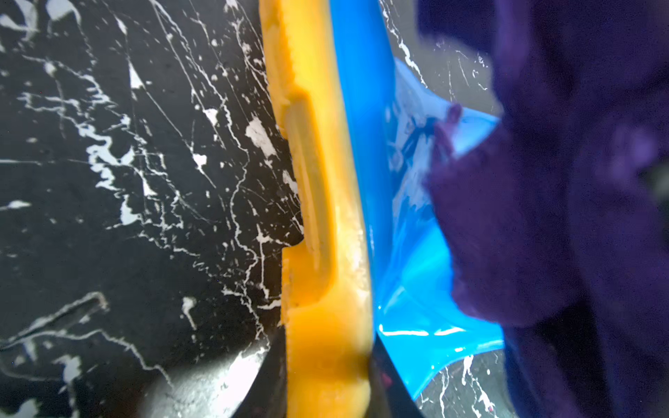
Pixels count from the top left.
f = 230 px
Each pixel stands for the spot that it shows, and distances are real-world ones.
The distance separating point (250, 16) and point (351, 343) is roughly 15 centimetres.
Measured from the camera, the closer of point (410, 65) and point (162, 111) is point (162, 111).
Point (236, 397) is more remote from the camera than point (351, 343) by 4 centimetres.
Weighing point (250, 16) against point (106, 84) for camera distance, the nearer is point (106, 84).
Measured in 3D, the distance from point (162, 111) to point (106, 84) is 2 centimetres.
The range from the camera to point (230, 304) is 11 centimetres.
